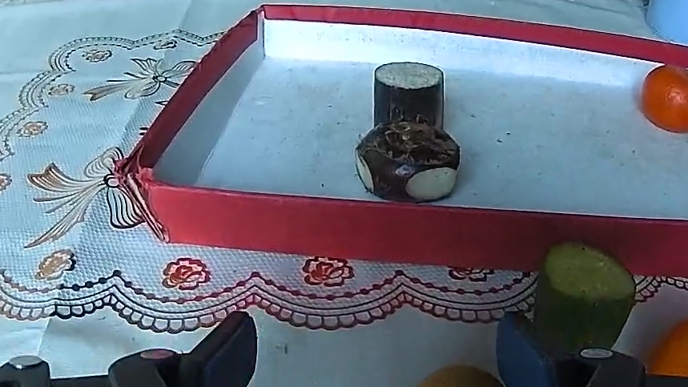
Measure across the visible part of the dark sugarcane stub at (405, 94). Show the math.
Real span ≈ 3.2 cm
Edge pixels: (373, 94), (443, 96)
Span in the image = √((443 - 373)² + (96 - 94)²) = 70 px
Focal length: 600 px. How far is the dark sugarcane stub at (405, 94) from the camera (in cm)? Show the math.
Depth = focal length · real span / span in the image = 600 · 3.2 / 70 = 27.4 cm
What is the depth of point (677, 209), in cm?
25.9
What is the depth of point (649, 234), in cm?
20.4
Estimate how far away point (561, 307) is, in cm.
18.1
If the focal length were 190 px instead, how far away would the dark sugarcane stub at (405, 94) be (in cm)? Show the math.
Depth = focal length · real span / span in the image = 190 · 3.2 / 70 = 8.7 cm
